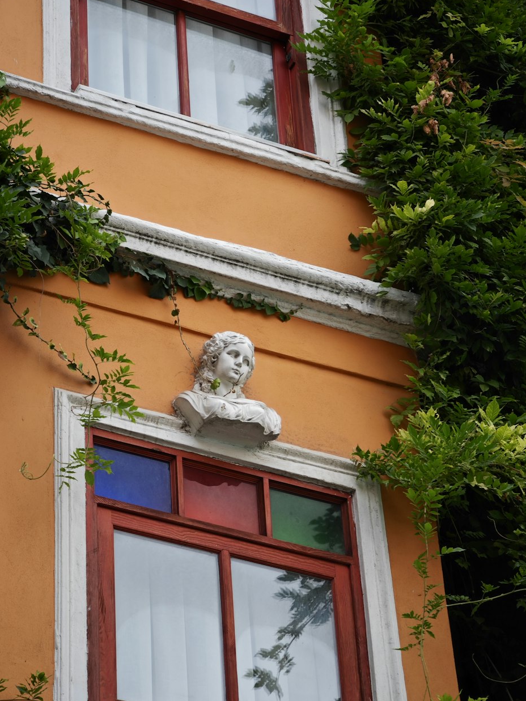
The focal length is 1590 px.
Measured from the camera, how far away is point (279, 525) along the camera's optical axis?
24.9 feet

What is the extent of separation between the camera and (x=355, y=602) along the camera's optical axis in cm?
752

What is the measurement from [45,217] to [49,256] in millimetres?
184

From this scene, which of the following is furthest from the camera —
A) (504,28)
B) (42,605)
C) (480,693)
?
(504,28)

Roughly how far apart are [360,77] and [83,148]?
6.17 feet

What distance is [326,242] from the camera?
8586 millimetres

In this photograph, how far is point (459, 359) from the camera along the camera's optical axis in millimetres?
8318

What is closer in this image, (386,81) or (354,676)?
(354,676)

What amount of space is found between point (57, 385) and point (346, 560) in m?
1.62

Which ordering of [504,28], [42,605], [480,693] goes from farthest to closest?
[504,28], [480,693], [42,605]

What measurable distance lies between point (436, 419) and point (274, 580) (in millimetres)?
1154

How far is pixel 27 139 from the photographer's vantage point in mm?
7944

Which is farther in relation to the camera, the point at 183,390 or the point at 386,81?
the point at 386,81

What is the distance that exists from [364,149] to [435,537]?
7.52ft

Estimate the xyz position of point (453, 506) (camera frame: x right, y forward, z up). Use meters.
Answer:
(0.99, 8.27, -0.81)

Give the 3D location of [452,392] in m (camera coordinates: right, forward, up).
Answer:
(0.96, 8.12, -0.21)

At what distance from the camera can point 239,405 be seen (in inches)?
297

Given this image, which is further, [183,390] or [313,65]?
[313,65]

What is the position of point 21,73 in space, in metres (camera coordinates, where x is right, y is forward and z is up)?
(-1.24, 8.21, 1.43)

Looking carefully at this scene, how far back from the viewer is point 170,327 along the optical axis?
7822 millimetres

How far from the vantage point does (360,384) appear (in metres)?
8.25

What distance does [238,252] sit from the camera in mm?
8052

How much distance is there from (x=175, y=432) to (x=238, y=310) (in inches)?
35.4
